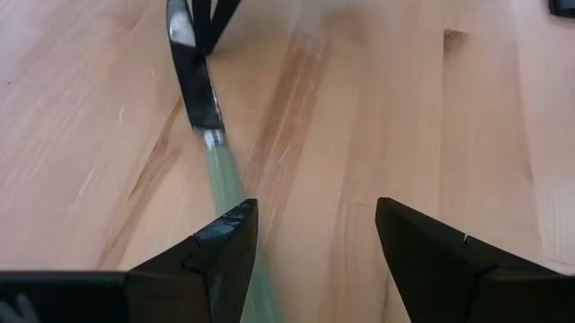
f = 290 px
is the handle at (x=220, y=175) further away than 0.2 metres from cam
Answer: no
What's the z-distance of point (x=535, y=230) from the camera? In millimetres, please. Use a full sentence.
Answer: Point (x=535, y=230) has a depth from the camera of 131 millimetres.
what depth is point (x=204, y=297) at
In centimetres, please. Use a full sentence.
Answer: The range from the camera to point (x=204, y=297) is 5.7 centimetres.
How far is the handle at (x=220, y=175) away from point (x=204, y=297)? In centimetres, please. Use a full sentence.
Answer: In the real scene, the handle at (x=220, y=175) and point (x=204, y=297) are separated by 8.2 centimetres, point to point.
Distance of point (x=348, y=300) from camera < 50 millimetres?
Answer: no
